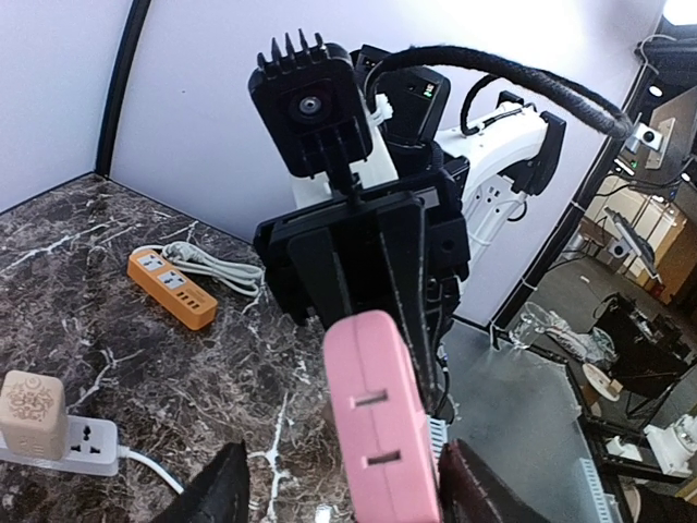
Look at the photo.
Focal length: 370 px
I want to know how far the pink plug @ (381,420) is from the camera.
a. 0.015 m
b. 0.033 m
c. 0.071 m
c
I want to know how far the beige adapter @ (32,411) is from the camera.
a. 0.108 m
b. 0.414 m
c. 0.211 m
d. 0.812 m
c
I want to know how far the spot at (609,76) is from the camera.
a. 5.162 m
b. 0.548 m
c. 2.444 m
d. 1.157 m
b
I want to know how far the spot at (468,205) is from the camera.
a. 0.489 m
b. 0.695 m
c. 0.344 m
a
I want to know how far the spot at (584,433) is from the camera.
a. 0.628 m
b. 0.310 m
a
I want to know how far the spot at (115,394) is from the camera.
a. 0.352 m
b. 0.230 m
a
